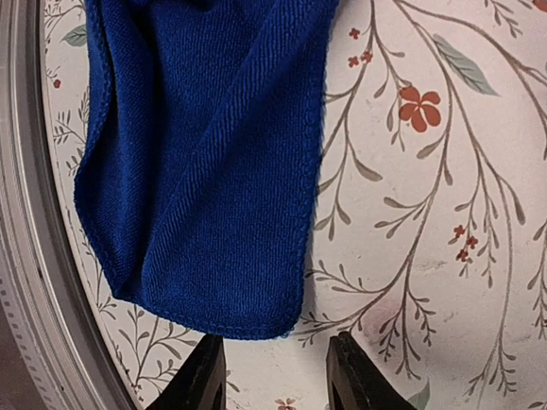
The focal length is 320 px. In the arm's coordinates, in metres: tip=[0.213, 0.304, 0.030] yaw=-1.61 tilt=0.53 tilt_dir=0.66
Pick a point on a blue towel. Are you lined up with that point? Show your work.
Blue towel: pixel (196, 181)
Where the gripper would land: (294, 321)
Gap right in the image ≈ -0.034 m
Gap up in the image ≈ 0.053 m
Image right, in the arm's axes = (cos(yaw), sin(yaw)) = (cos(-1.61), sin(-1.61)) = (-0.039, -0.999)
Image up, in the arm's axes = (-sin(yaw), cos(yaw)) = (0.999, -0.039)
Move = gap right * image right + gap up * image up = -0.034 * (-0.039, -0.999) + 0.053 * (0.999, -0.039) = (0.054, 0.032) m
Target = tip + move = (0.213, 0.304) + (0.054, 0.032) = (0.267, 0.336) m
Length of the move = sqrt(0.054^2 + 0.032^2) = 0.063 m
Lined up (within 0.02 m)? 0.063 >= 0.02, so no
